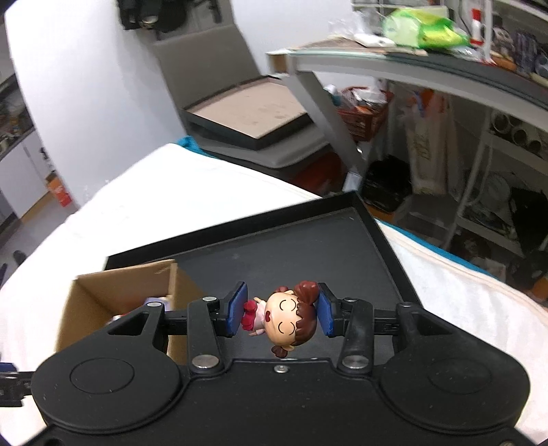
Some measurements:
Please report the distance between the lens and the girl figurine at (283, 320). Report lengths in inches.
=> About 4.7 in
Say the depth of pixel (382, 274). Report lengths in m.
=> About 0.297 m
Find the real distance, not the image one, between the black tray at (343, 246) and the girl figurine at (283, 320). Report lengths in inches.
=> About 9.1 in
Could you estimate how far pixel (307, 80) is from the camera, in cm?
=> About 36.7 cm
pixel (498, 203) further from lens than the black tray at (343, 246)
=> Yes
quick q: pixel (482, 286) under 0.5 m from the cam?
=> Yes
